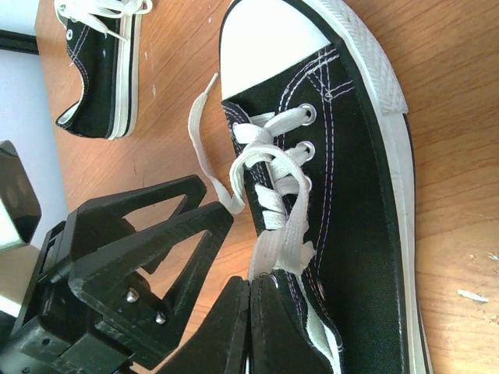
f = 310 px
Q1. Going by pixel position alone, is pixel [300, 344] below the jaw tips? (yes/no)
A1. Yes

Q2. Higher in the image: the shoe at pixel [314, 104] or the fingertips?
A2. The shoe at pixel [314, 104]

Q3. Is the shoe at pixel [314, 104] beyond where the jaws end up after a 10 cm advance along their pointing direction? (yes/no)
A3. No

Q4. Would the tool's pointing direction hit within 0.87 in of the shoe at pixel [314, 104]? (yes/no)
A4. No

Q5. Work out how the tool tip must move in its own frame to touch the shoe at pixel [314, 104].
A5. 2.6 cm to the right, then 4.6 cm up, then 6.4 cm forward

